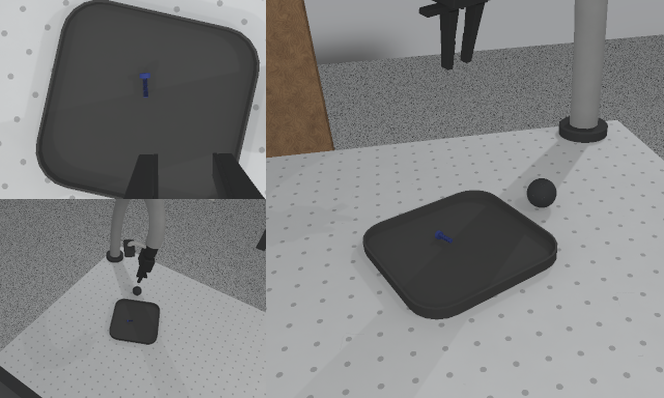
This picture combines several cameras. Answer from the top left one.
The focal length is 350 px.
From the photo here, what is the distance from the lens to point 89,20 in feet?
1.212

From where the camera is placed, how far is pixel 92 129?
0.380m

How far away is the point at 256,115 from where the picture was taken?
0.372 m

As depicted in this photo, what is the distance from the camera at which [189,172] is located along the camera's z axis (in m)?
0.379

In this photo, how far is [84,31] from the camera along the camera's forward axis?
371 mm
